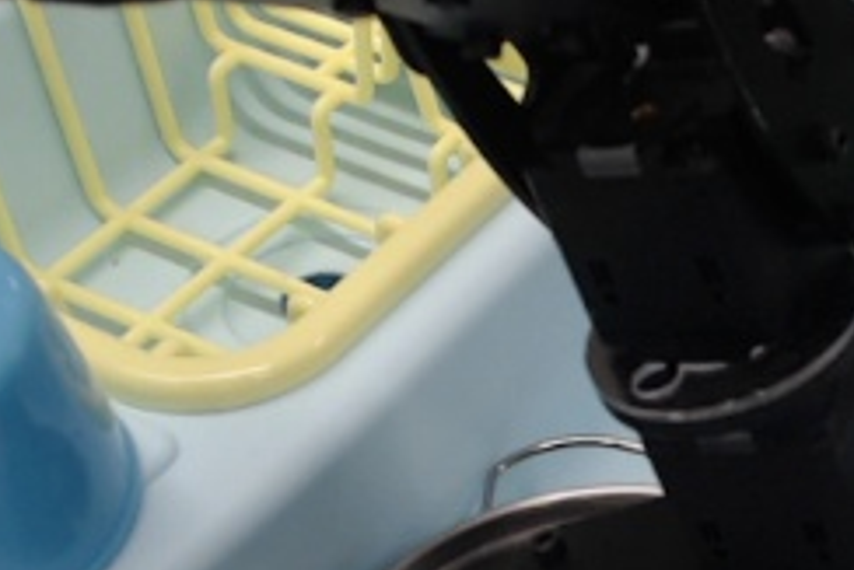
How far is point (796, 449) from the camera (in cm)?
28.2
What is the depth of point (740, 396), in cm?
27.0
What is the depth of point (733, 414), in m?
0.271
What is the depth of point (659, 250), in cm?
26.6
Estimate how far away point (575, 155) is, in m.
0.260
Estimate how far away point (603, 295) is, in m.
0.275
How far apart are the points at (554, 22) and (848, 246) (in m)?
0.052
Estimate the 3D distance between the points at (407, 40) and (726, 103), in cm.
3.9
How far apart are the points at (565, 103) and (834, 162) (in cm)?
3.6
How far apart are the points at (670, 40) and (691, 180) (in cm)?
2.9
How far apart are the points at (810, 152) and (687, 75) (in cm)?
2.1
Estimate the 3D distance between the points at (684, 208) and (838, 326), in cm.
2.8
